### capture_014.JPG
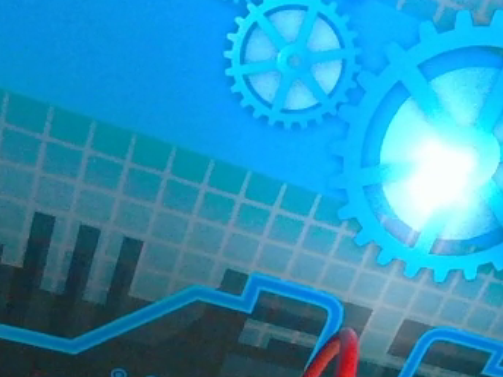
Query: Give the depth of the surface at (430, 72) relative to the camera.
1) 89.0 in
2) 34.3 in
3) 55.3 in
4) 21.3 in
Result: 4
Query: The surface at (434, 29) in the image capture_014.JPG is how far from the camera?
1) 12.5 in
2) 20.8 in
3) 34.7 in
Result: 2
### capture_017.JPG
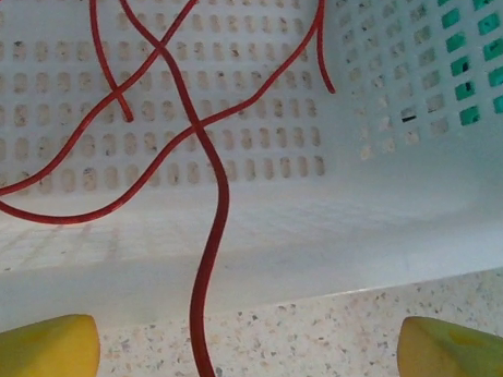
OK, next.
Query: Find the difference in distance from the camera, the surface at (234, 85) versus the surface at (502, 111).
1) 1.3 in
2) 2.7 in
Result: 2
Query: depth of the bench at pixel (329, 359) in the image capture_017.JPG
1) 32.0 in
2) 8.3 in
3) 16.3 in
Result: 2
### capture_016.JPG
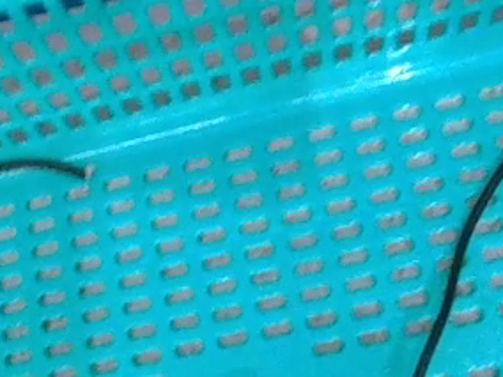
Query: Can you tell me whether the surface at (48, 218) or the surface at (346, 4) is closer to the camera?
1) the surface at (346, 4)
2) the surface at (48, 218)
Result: 1
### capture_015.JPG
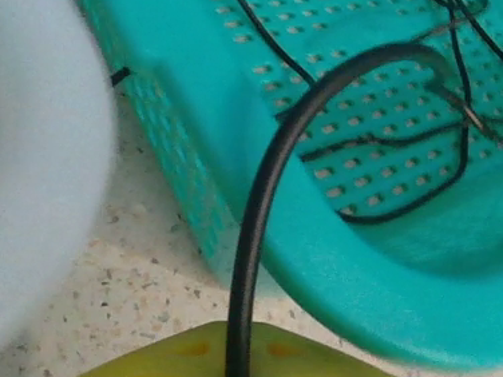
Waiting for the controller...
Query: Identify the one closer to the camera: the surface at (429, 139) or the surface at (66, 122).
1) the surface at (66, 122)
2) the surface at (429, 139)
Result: 1
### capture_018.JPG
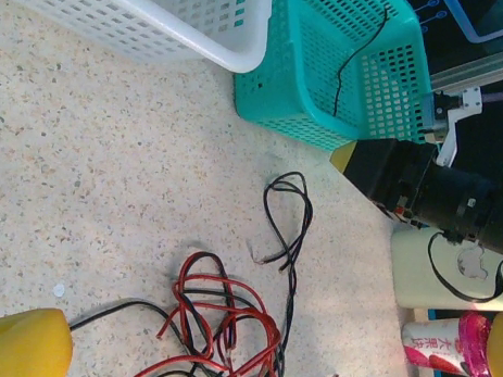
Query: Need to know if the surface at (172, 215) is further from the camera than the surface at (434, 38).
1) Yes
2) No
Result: 2
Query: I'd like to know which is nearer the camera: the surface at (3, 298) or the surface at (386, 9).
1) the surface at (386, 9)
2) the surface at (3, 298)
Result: 2
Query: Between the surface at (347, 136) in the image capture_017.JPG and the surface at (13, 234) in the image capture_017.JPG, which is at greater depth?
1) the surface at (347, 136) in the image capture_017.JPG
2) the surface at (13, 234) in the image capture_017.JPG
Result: 1
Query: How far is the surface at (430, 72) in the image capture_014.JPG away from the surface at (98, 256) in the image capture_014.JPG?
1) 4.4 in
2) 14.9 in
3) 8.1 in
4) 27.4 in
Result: 2
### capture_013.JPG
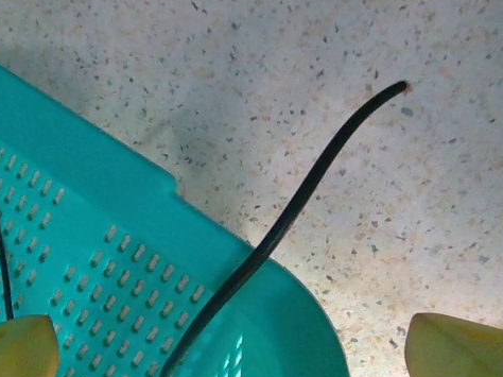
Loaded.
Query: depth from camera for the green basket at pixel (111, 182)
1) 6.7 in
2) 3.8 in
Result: 2
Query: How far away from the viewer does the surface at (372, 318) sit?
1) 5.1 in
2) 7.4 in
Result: 2
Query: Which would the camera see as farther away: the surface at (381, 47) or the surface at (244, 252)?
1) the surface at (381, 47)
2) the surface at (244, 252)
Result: 1
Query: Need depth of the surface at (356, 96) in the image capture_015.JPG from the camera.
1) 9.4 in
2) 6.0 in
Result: 1
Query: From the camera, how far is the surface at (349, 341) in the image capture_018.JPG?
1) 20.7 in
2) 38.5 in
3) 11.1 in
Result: 1
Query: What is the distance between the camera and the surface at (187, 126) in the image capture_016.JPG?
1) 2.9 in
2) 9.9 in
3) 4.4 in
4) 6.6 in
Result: 2
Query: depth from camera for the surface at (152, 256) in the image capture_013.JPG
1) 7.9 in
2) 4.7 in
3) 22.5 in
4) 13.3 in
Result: 1
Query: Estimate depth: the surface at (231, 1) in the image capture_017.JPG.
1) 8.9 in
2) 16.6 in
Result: 1
